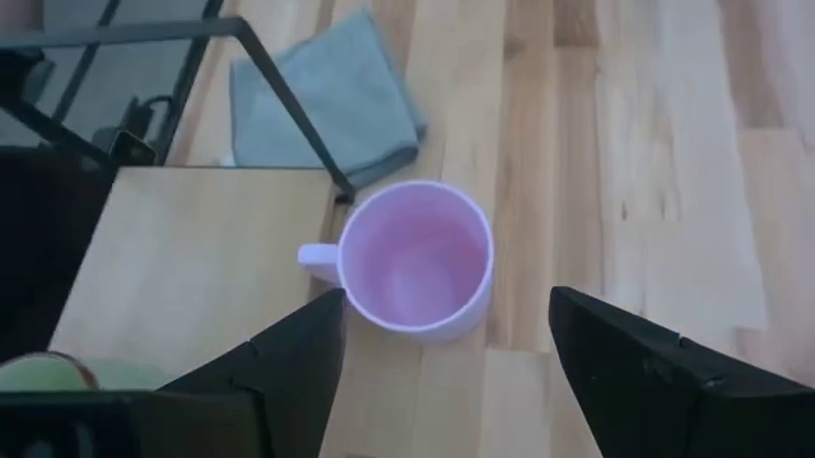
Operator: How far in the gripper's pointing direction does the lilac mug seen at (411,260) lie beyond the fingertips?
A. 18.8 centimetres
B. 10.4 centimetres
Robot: A. 18.8 centimetres
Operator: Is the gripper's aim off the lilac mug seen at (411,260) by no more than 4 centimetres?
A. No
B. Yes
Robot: A. No
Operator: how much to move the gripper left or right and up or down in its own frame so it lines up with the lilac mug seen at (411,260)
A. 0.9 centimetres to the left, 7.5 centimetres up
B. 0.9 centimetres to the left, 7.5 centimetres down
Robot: B. 0.9 centimetres to the left, 7.5 centimetres down
